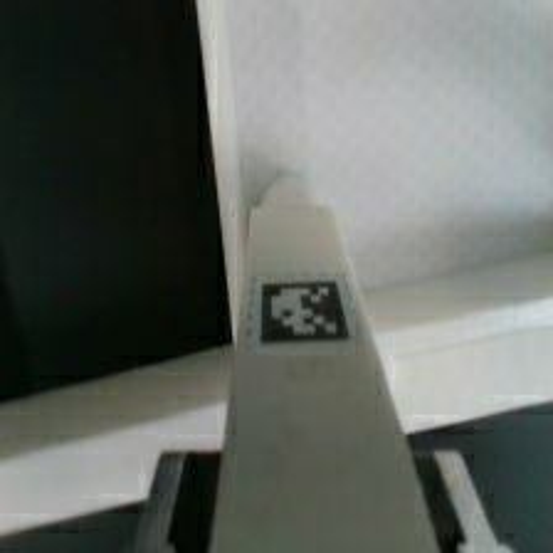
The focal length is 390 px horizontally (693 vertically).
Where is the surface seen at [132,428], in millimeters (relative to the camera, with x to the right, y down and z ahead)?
(-54, 32, 141)

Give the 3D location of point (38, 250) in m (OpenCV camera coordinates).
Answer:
(-0.109, -0.005, 0.175)

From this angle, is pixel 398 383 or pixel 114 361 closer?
pixel 398 383

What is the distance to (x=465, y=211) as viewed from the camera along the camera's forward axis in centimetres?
17.4

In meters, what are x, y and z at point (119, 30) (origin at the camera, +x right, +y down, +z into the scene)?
(-0.065, -0.055, 0.158)

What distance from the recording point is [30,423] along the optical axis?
0.490 feet

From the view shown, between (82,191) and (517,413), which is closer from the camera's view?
(82,191)

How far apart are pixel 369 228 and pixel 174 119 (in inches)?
3.51

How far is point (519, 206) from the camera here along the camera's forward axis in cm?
17.4

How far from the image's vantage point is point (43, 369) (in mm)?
187

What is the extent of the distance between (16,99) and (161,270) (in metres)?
0.07

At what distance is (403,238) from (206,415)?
0.10 meters

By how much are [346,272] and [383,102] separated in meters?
0.08

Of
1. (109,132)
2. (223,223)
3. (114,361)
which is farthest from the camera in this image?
(114,361)

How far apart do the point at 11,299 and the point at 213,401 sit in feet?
0.35

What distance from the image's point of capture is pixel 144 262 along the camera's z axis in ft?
0.58

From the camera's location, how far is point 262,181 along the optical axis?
0.17m

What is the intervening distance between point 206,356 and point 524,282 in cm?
14.0

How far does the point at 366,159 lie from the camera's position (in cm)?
17.0

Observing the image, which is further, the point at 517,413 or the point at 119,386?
the point at 517,413

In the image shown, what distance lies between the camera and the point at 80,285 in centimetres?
17.9

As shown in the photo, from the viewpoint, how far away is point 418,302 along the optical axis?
168mm

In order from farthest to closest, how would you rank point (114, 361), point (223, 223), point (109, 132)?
point (114, 361)
point (109, 132)
point (223, 223)
